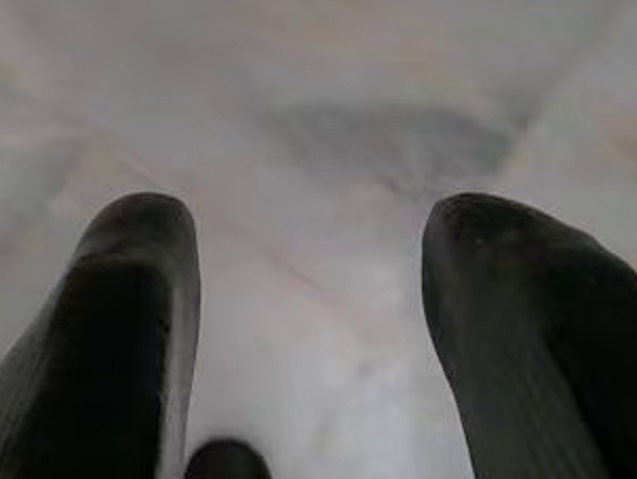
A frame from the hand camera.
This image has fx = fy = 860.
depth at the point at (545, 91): 704mm
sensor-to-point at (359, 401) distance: 650mm
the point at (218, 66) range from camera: 688mm
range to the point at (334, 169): 678mm
